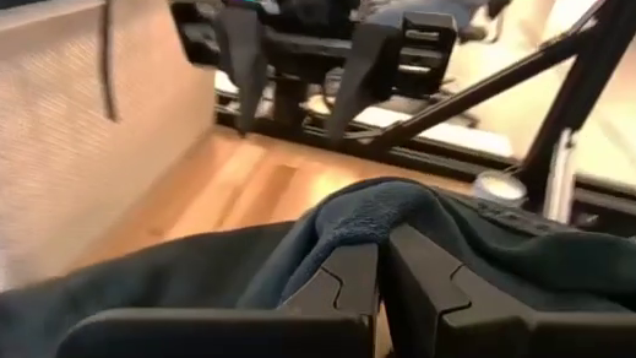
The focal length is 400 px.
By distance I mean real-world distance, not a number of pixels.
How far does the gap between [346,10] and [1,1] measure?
0.788 ft

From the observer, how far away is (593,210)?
54.4 cm

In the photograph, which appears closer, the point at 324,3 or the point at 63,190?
the point at 324,3

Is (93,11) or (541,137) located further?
(541,137)

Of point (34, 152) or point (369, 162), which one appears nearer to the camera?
point (34, 152)

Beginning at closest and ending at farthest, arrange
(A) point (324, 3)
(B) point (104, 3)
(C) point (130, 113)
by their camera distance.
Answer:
(A) point (324, 3)
(B) point (104, 3)
(C) point (130, 113)

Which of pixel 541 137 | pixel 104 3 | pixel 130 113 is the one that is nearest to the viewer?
pixel 104 3

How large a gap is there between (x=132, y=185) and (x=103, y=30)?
17.5 centimetres

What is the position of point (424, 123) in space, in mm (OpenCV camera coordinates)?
(151, -79, 548)

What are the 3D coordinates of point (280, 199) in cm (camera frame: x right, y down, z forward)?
(-4.5, 2.4, 49.1)

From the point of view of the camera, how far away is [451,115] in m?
0.533

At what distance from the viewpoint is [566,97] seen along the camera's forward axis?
489 millimetres

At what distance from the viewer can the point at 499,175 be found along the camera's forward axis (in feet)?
1.806

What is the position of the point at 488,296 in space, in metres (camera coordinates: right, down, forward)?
(0.027, 0.018, 0.061)

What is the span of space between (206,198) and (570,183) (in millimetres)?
476

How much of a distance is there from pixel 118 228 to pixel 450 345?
421 mm

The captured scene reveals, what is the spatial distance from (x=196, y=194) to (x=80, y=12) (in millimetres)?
241

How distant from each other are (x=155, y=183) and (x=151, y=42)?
0.168 m

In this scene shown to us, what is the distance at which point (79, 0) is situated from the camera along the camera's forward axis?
0.894ft

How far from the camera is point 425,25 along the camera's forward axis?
21.7 centimetres

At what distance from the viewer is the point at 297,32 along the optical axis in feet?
0.801

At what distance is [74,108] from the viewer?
30.5 cm

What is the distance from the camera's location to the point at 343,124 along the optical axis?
0.732 feet
